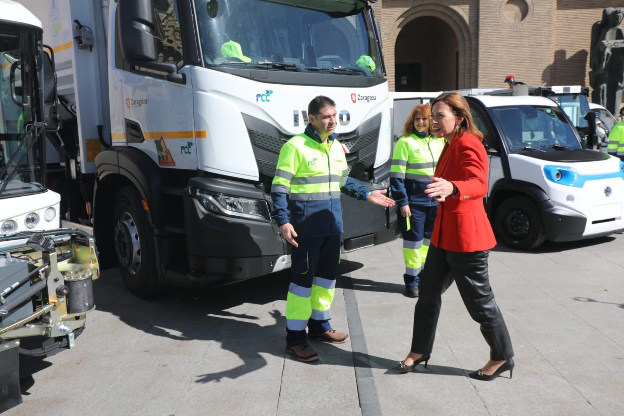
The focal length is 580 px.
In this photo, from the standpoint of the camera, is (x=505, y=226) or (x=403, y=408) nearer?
(x=403, y=408)

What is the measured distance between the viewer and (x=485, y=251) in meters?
3.66

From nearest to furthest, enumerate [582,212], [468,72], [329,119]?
1. [329,119]
2. [582,212]
3. [468,72]

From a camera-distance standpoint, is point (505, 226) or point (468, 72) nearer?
point (505, 226)

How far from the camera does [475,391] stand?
369 cm

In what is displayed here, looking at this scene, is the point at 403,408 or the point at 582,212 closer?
the point at 403,408

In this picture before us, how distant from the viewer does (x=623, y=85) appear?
20.6 meters

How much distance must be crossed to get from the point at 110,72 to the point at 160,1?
1.17 metres

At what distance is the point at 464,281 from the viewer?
3.69m

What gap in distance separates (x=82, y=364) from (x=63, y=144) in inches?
128

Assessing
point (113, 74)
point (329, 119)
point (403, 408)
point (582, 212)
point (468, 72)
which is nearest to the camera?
point (403, 408)

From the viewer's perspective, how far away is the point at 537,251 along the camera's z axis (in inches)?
298

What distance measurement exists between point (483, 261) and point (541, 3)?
19867 millimetres

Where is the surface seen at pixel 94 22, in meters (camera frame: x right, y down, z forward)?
(-2.23, -1.89, 5.95)

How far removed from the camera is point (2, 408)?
3.31 m

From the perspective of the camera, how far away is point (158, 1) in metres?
4.78

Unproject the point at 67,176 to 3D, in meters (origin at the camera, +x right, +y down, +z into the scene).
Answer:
(-2.91, -0.38, 6.93)

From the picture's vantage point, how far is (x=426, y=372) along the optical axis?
400cm

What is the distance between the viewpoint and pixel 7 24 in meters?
4.40

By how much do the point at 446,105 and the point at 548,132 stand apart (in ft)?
16.9

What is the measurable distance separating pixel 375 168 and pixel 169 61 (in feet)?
7.18

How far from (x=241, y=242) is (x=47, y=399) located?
1740 millimetres

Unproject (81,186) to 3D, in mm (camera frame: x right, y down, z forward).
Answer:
(-2610, -240, 6578)
